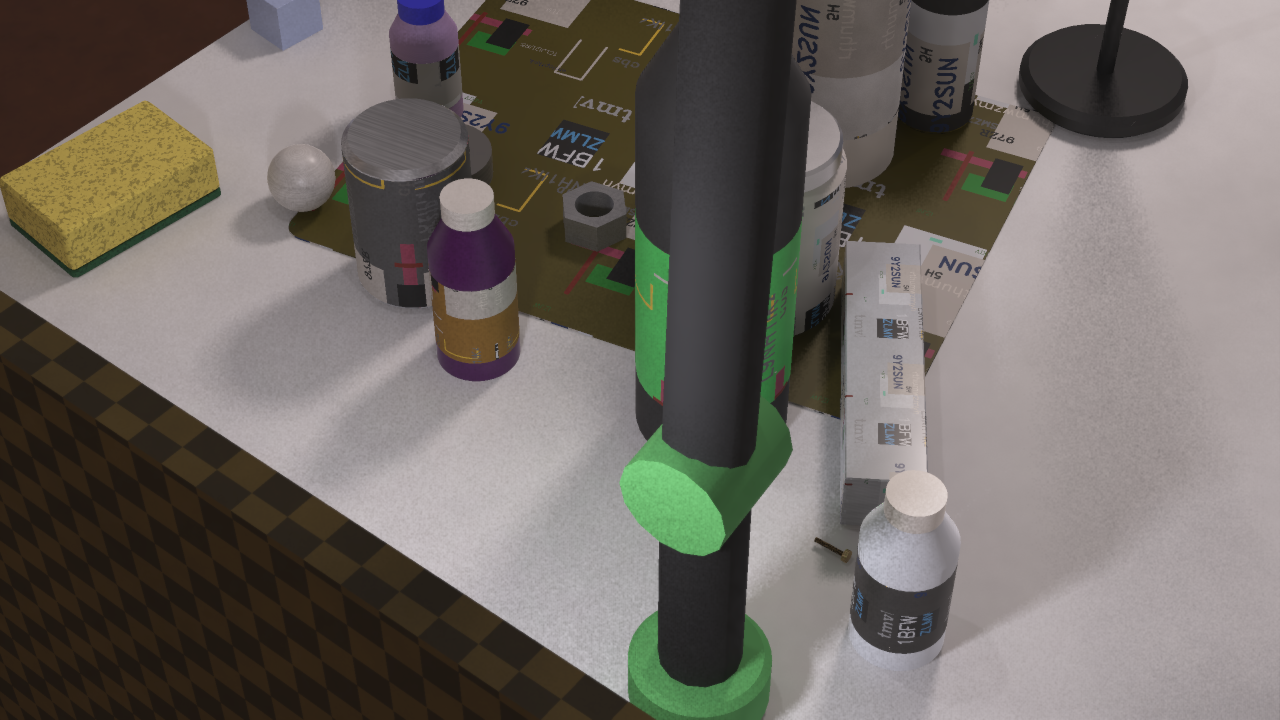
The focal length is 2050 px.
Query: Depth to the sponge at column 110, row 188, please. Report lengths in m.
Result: About 1.27 m.
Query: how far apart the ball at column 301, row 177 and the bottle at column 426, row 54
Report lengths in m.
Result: About 0.12 m.
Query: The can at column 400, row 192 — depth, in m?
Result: About 1.18 m.
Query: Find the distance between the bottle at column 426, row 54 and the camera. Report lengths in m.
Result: About 1.32 m.
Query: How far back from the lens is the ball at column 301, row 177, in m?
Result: About 1.28 m.
